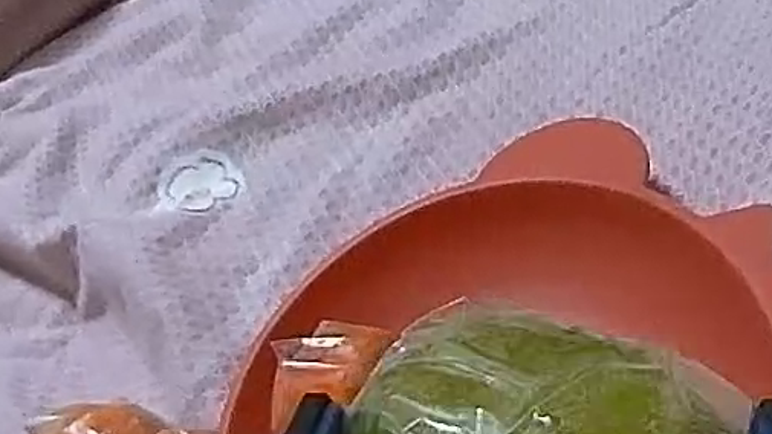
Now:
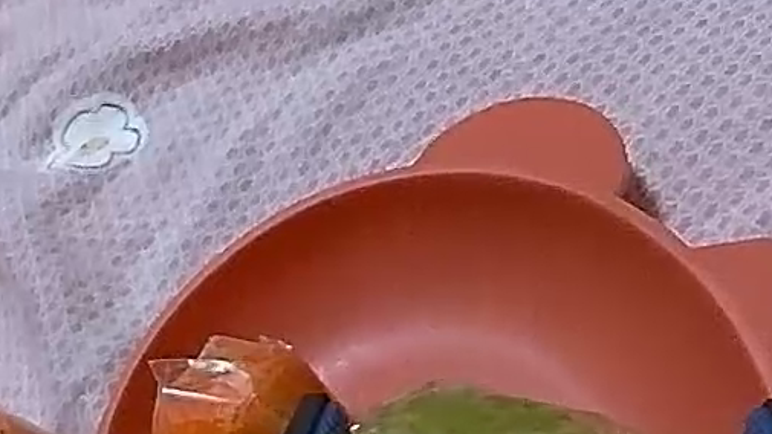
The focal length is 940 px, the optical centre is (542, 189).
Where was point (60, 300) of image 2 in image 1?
[181, 316]
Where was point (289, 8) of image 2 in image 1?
[364, 73]
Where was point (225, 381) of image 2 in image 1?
[335, 352]
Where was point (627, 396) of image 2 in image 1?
[665, 344]
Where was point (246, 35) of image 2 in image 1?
[329, 97]
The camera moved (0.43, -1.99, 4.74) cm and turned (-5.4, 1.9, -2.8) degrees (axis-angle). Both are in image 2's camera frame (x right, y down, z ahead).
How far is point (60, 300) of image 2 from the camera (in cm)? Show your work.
Match in image 1: (181, 316)
Lens distortion: too large to triangulate
Estimated depth ≈ 21.3 cm
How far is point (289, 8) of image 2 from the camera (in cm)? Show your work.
Match in image 1: (364, 73)
Lens distortion: too large to triangulate
Estimated depth ≈ 26.1 cm
